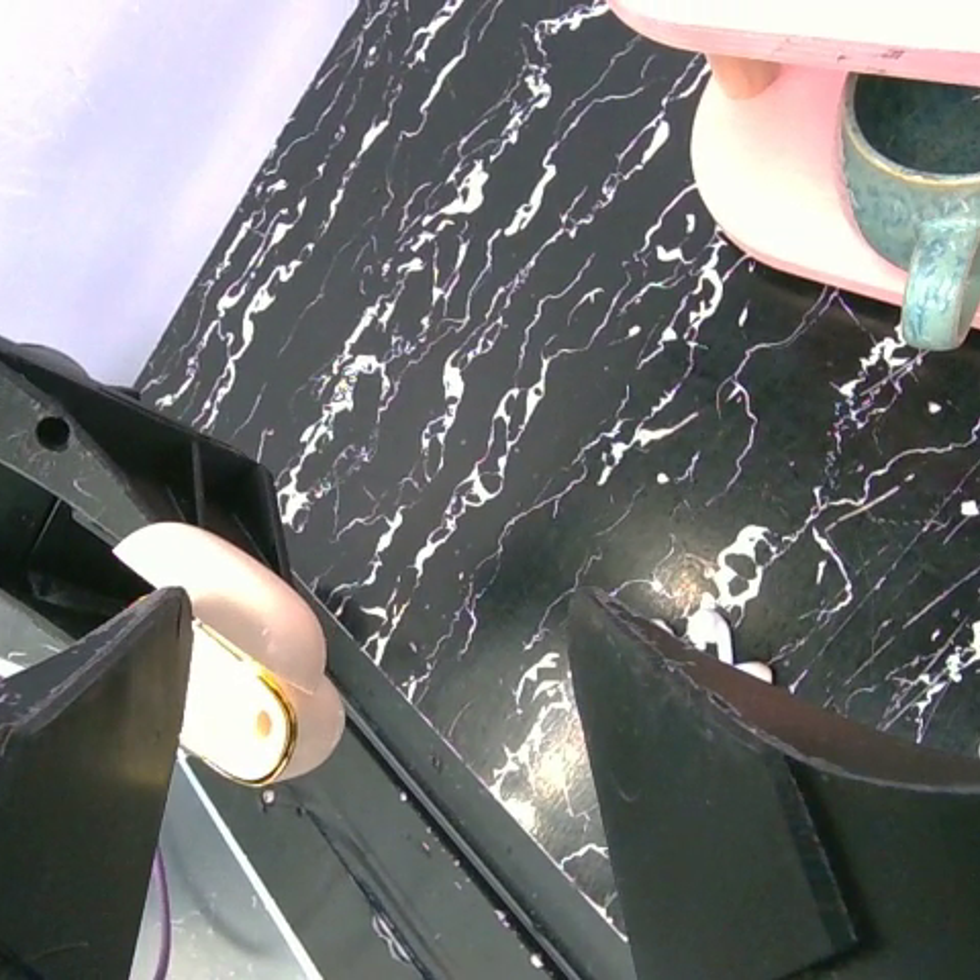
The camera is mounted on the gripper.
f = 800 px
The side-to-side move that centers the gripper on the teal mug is 229 millimetres to the right.
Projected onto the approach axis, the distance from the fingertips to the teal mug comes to 237 millimetres.
